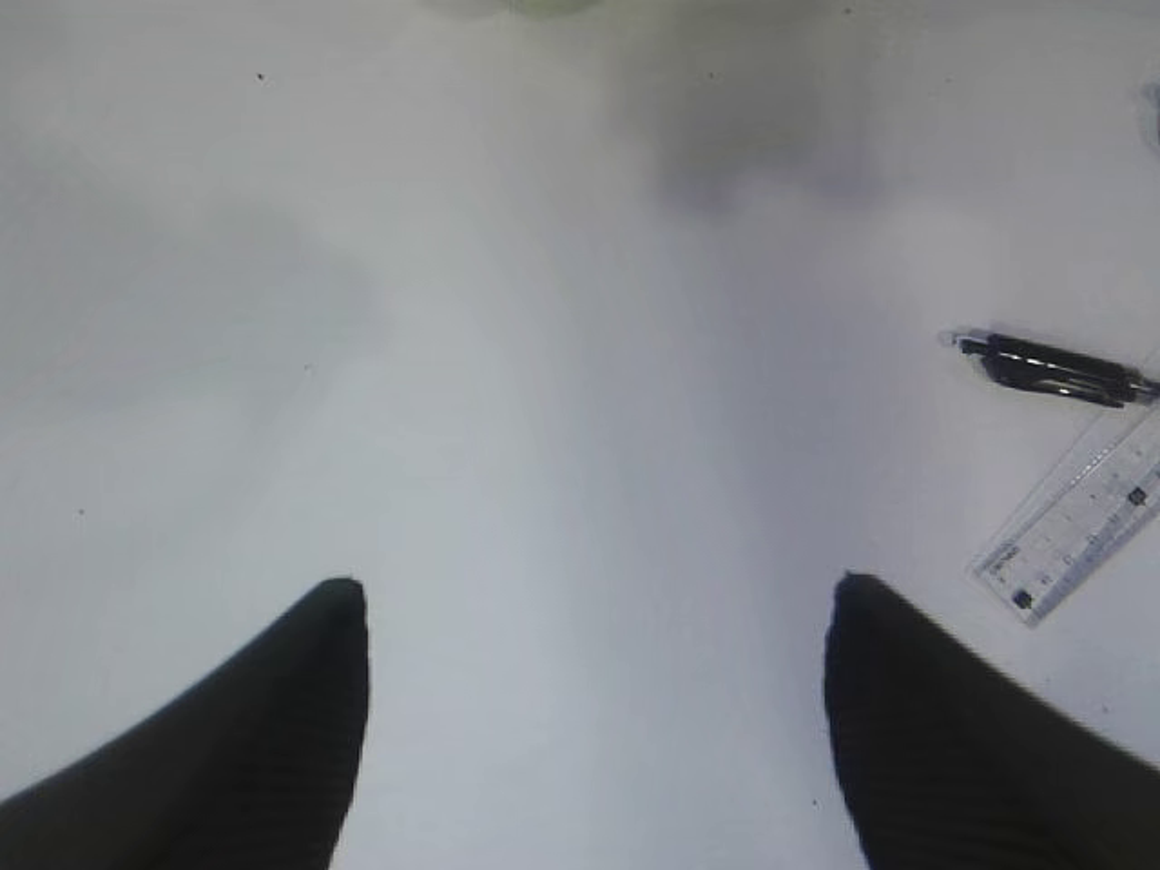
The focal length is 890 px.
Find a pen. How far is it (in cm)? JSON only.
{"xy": [1052, 368], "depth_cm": 29.5}
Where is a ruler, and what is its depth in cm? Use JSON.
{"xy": [1086, 526], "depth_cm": 30.3}
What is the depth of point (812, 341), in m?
0.30
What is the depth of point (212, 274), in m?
0.30
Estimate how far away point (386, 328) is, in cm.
30.1
